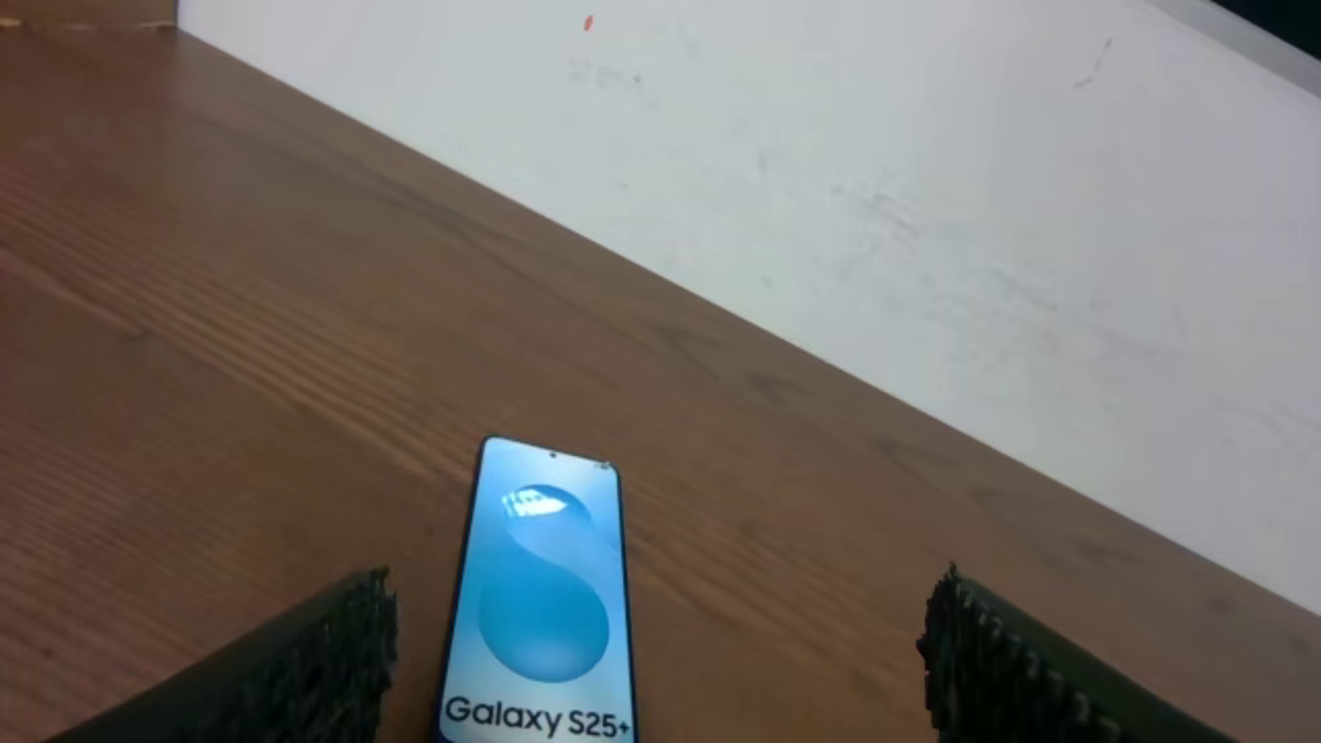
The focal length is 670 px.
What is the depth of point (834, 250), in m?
0.59
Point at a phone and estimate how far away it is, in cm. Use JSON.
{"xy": [539, 647], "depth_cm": 26.3}
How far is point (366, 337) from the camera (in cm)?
37.9
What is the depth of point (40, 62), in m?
0.46
